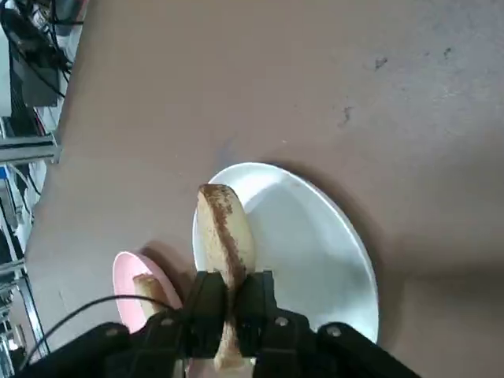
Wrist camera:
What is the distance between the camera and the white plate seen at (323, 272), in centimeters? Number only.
21.4
